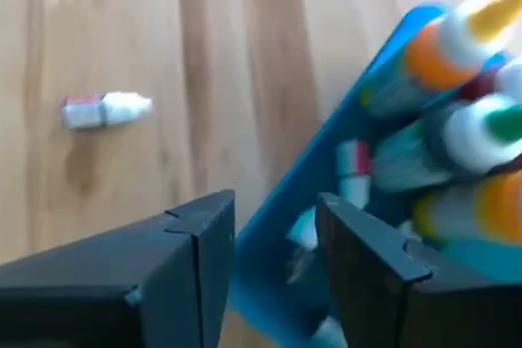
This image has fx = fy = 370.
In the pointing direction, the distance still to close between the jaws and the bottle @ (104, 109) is 112 mm.
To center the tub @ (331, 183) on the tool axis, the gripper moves 43 mm right and 51 mm down.
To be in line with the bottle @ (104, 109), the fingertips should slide 92 mm left.
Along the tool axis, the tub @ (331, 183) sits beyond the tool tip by 113 mm.
